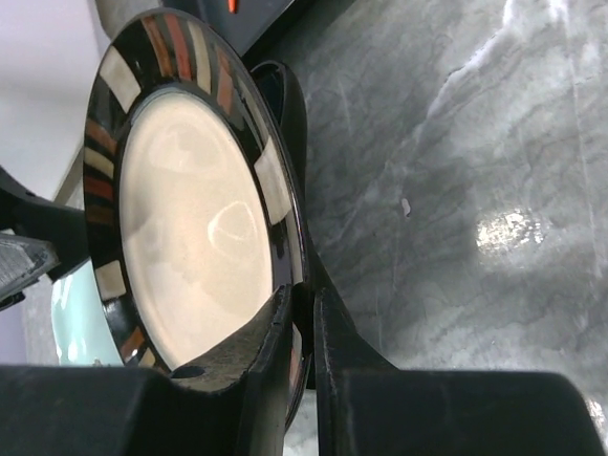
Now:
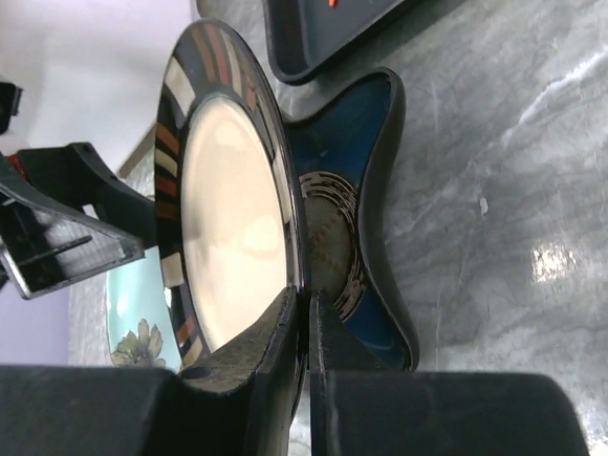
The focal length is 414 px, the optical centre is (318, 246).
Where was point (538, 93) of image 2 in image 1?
[441, 85]
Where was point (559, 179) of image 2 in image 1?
[472, 172]
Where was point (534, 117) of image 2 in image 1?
[440, 110]
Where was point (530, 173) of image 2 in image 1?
[445, 168]
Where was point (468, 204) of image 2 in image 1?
[390, 207]
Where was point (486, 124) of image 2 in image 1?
[397, 121]
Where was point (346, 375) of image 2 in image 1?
on the gripper
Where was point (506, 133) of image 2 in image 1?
[417, 129]
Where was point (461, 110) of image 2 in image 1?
[371, 109]
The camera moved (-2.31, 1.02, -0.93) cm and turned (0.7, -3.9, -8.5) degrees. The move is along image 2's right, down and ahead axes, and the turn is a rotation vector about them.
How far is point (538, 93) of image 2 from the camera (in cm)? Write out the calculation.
Same point in image 1: (441, 85)
Lens distortion: small
Without the rotation = (441, 85) rotated by (-0.7, 3.9, 8.5) degrees = (494, 109)
Shift in x = 494 - 538 = -44 px
Pixels from centre = 494 - 318 = 176 px
Depth = (focal length · move right - pixels from centre · move ahead) / shift = (414 · (-2.31) - 176 · (-0.93)) / (-44) = (-956.34 - (-163.68)) / (-44) = -792.66 / (-44) = 18.0 cm
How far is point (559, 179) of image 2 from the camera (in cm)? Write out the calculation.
Same point in image 1: (472, 172)
Lens distortion: small
Without the rotation = (472, 172) rotated by (-0.7, 3.9, 8.5) degrees = (514, 201)
Shift in x = 514 - 559 = -45 px
Pixels from centre = 514 - 318 = 196 px
Depth = (focal length · move right - pixels from centre · move ahead) / shift = (414 · (-2.31) - 196 · (-0.93)) / (-45) = (-956.34 - (-182.28)) / (-45) = -774.06 / (-45) = 17.2 cm
